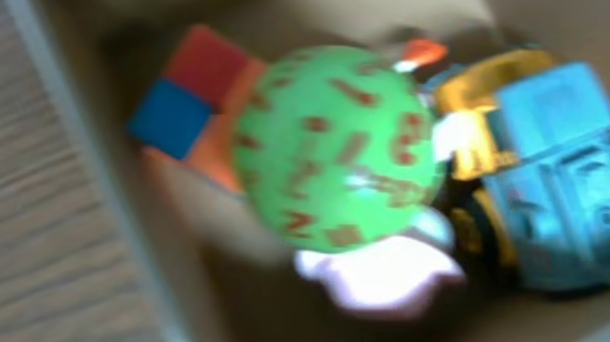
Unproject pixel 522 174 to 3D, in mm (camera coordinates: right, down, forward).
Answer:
(79, 1, 179)

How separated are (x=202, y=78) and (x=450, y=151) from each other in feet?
0.33

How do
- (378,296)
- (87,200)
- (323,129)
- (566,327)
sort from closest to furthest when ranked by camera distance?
(323,129) < (566,327) < (378,296) < (87,200)

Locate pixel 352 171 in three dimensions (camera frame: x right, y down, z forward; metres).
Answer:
(0.012, 0.000, 0.131)

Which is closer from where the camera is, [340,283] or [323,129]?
[323,129]

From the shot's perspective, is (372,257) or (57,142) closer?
(372,257)

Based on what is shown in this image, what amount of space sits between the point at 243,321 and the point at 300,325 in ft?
0.09

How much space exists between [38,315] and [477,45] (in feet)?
0.81

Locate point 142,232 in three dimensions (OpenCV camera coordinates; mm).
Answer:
(-45, 17, 138)

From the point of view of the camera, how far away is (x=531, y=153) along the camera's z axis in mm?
174

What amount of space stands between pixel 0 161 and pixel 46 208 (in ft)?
0.10

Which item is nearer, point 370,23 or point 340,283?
point 340,283

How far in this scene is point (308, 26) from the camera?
247mm

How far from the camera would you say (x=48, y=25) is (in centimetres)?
14.3

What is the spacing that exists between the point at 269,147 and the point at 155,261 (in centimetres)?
4.5

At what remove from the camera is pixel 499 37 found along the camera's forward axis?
0.25 meters

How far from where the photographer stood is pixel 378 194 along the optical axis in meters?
0.13

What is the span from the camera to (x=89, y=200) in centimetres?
23.5

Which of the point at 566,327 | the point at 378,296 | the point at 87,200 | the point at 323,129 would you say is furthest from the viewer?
the point at 87,200

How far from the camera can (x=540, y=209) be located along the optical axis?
0.17m

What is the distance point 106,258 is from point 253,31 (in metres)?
0.13

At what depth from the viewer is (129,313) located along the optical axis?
23.0cm

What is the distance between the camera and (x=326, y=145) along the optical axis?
0.13 meters
